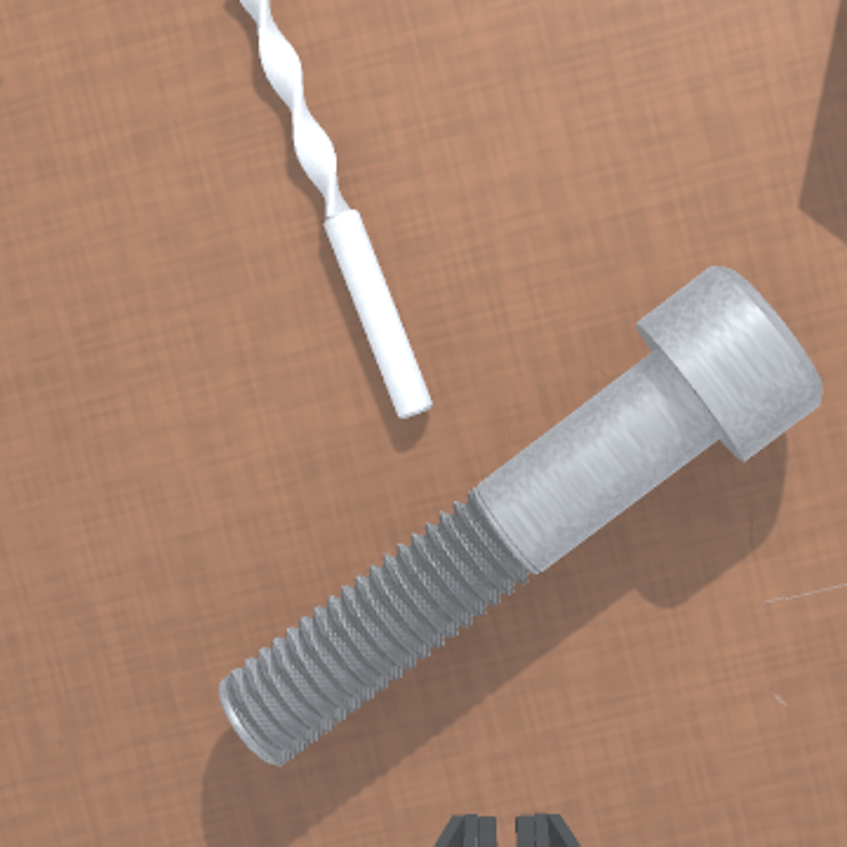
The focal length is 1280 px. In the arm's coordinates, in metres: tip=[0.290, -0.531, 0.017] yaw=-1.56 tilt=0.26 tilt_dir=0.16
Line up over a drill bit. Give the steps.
Drill bit: pixel (342, 224)
Where the gripper would land: (521, 661)
Error right in the picture: about -0.031 m
Error up in the picture: about 0.083 m
Picture right, in the arm's axes = (cos(yaw), sin(yaw)) = (cos(-1.56), sin(-1.56)) = (0.011, -1.000)
Picture up, in the arm's axes = (-sin(yaw), cos(yaw)) = (1.000, 0.011)
Move = error right * picture right + error up * picture up = -0.031 * (0.011, -1.000) + 0.083 * (1.000, 0.011) = (0.083, 0.032) m
Goal = tip + move = (0.290, -0.531) + (0.083, 0.032) = (0.373, -0.499) m
Length of the move = sqrt(0.083^2 + 0.032^2) = 0.089 m
Already lined up (within 0.02 m)? 0.089 >= 0.02, so no
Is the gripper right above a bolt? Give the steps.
Bolt: pixel (535, 509)
Where the gripper would land: (521, 661)
Error right in the picture: about 0.003 m
Error up in the picture: about 0.032 m
Picture right, in the arm's axes = (cos(yaw), sin(yaw)) = (cos(-1.56), sin(-1.56)) = (0.011, -1.000)
Picture up, in the arm's axes = (-sin(yaw), cos(yaw)) = (1.000, 0.011)
Move = error right * picture right + error up * picture up = 0.003 * (0.011, -1.000) + 0.032 * (1.000, 0.011) = (0.032, -0.003) m
Goal = tip + move = (0.290, -0.531) + (0.032, -0.003) = (0.322, -0.534) m
Length of the move = sqrt(0.032^2 + (-0.003)^2) = 0.032 m
Lined up (within 0.02 m)? 0.032 >= 0.02, so no
